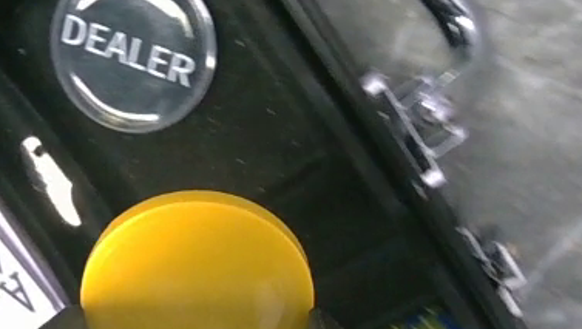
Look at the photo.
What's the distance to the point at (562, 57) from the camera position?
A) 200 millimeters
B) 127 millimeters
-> A
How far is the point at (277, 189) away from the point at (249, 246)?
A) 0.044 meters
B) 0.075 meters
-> B
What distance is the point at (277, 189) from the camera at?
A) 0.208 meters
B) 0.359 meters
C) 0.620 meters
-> A
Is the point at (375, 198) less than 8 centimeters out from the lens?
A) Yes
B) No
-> B
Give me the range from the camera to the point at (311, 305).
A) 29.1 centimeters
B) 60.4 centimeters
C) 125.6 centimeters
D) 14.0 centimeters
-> D
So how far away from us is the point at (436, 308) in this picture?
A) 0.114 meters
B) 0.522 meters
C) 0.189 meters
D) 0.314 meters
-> C
